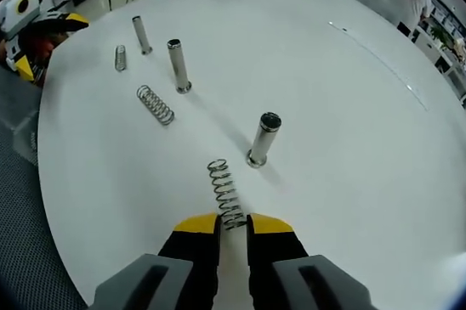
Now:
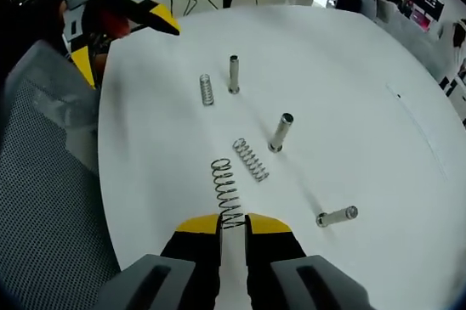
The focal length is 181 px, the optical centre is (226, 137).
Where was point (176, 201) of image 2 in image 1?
[87, 166]
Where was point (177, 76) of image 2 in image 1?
[98, 57]
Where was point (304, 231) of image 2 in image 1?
[229, 173]
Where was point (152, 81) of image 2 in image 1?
[78, 69]
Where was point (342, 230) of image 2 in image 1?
[288, 167]
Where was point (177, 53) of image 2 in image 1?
[101, 40]
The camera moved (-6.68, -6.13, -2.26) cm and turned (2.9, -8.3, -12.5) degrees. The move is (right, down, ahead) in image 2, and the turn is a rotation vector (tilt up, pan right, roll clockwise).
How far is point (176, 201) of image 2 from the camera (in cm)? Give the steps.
Match in image 1: (87, 166)
Lens distortion: too large to triangulate
Depth by eye ≈ 17.9 cm
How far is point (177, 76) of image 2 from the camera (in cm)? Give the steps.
Match in image 1: (98, 57)
Lens distortion: too large to triangulate
Depth by eye ≈ 28.4 cm
